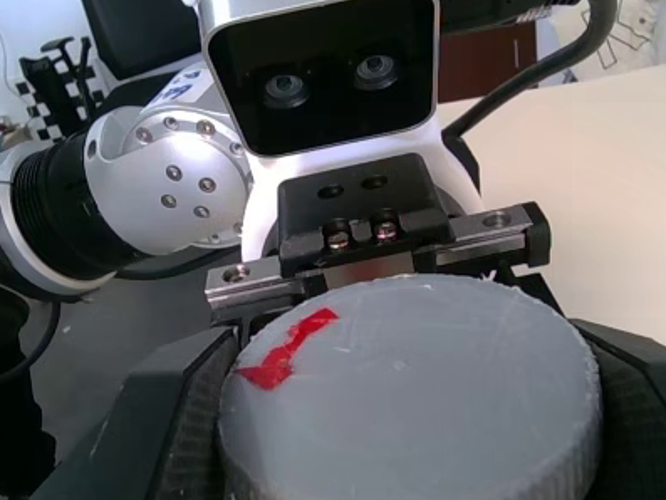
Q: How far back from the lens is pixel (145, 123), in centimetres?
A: about 22cm
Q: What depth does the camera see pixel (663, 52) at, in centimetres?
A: about 118cm
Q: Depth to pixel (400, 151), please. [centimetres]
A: about 16cm
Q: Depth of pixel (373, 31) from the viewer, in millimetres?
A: about 123mm
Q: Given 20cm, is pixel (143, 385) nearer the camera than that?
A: yes
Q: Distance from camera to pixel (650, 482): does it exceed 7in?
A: no
